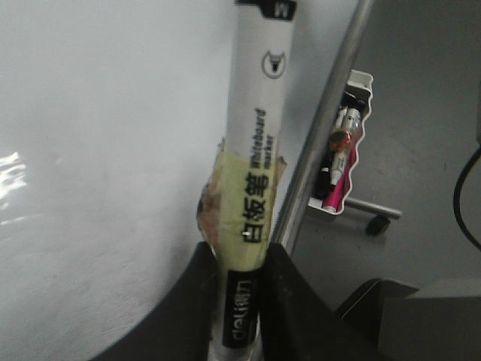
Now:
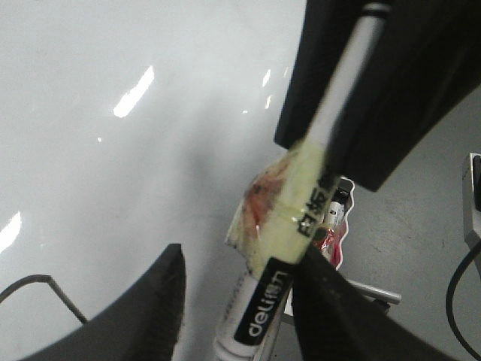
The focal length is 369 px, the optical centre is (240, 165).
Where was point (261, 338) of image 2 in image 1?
moved
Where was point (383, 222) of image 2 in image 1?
[388, 147]
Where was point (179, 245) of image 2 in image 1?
on the gripper
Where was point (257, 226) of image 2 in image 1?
moved
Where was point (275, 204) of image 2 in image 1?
moved
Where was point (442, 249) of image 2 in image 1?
[443, 171]
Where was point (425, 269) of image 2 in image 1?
[426, 190]
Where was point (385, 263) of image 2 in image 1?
[388, 185]
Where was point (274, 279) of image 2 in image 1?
moved
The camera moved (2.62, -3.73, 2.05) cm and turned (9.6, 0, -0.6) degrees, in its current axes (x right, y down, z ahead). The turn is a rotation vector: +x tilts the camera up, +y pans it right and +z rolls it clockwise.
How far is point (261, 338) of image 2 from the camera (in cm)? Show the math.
Same point in image 1: it moved, so can't triangulate
Estimated depth ≈ 9.9 cm
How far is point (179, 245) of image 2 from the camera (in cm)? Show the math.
Same point in image 1: it moves with the camera, so can't triangulate
Estimated depth ≈ 10.8 cm
